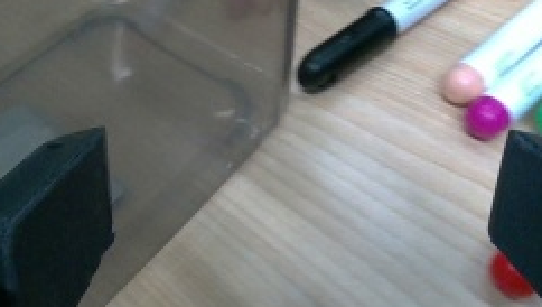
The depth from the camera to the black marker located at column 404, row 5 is 8.0 in.
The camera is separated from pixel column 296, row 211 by 6.6 in.
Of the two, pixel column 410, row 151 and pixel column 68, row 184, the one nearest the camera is pixel column 68, row 184.
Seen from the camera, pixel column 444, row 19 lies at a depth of 8.5 in.
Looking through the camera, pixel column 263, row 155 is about 7.1 in away.
